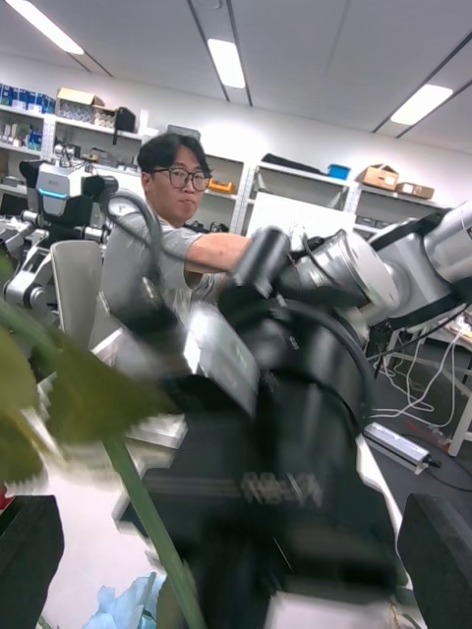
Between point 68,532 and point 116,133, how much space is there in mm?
5885

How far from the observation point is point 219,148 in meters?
5.516

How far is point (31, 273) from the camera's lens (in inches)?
78.96

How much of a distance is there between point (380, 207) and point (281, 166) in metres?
1.497

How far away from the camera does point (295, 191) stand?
17.920ft

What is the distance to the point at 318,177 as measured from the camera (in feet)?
17.360

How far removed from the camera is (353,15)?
9.382 feet

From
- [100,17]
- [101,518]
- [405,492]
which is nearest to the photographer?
[101,518]

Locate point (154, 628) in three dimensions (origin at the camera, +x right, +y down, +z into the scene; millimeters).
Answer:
(-69, 274, 332)

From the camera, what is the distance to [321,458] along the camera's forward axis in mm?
165

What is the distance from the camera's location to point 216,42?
12.171ft

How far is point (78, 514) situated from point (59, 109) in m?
6.198

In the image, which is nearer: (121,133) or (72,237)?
(72,237)

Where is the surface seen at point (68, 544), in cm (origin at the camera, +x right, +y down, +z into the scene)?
(-20.0, 27.9, 46.1)

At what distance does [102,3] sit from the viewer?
3.458m

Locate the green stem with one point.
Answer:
(148, 531)

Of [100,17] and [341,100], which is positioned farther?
[341,100]

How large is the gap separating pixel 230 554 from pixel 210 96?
610.0 centimetres
